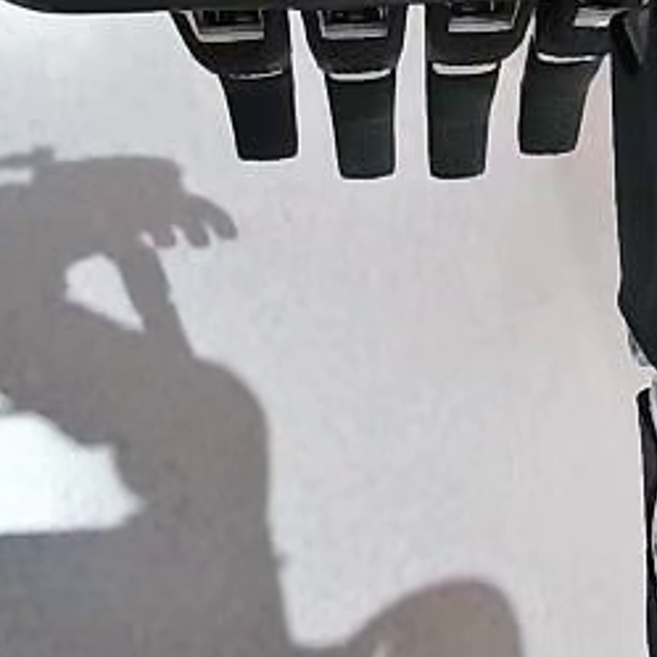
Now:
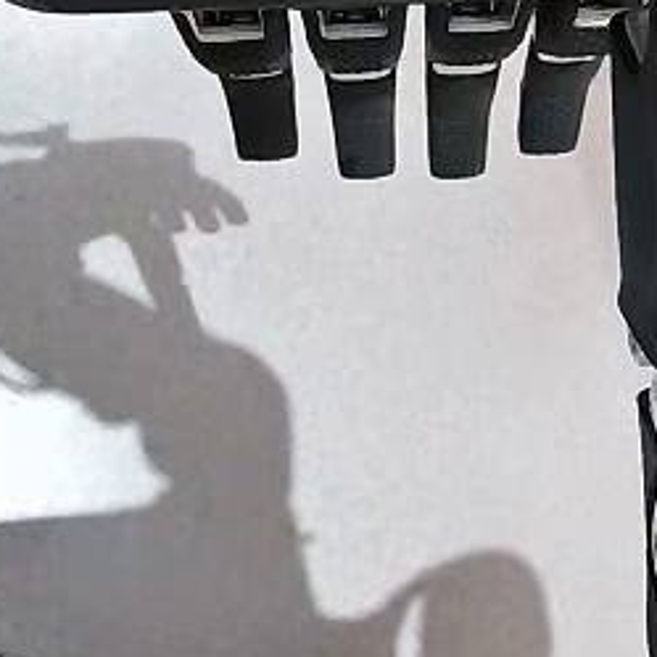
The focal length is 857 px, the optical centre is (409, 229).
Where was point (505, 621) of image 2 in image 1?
[487, 613]
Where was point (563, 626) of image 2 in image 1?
[546, 617]
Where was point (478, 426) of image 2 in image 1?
[457, 418]
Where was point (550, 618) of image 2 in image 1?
[533, 610]
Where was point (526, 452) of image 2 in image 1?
[506, 444]
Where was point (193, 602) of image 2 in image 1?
[171, 601]
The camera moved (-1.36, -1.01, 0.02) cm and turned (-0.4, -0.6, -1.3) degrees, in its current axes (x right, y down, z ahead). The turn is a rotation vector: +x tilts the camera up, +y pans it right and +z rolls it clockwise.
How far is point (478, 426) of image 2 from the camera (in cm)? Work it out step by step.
Same point in image 1: (457, 418)
Lens distortion: small
Corrected for the turn = (457, 418) rotated by (0.4, 0.6, 1.3) degrees = (462, 413)
Parallax in x = 462 - 478 = -16 px
Pixels from centre = 462 - 409 = 53 px
Depth = (focal length · move right - pixels from centre · move ahead) / parallax = (857 · (-1.36) - 53 · 0.02) / (-16) = (-1165.52 - 1.06) / (-16) = -1166.58 / (-16) = 72.9 cm
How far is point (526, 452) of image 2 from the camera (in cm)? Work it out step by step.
Same point in image 1: (506, 444)
Lens distortion: small
Corrected for the turn = (506, 444) rotated by (0.4, 0.6, 1.3) degrees = (510, 440)
Parallax in x = 510 - 526 = -16 px
Pixels from centre = 510 - 409 = 101 px
Depth = (focal length · move right - pixels from centre · move ahead) / parallax = (857 · (-1.36) - 101 · 0.02) / (-16) = (-1165.52 - 2.02) / (-16) = -1167.54 / (-16) = 73.0 cm
